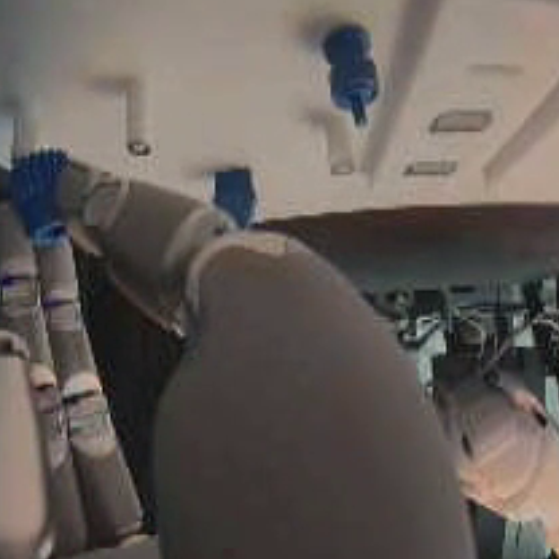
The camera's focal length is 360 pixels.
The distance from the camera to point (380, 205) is 0.235 m.
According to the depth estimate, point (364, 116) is 0.106 m from the camera.
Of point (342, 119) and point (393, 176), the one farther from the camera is point (393, 176).
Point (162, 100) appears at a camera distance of 0.119 m.
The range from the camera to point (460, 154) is 0.159 m.
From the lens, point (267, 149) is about 0.163 m away.
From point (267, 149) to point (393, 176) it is 0.066 m.
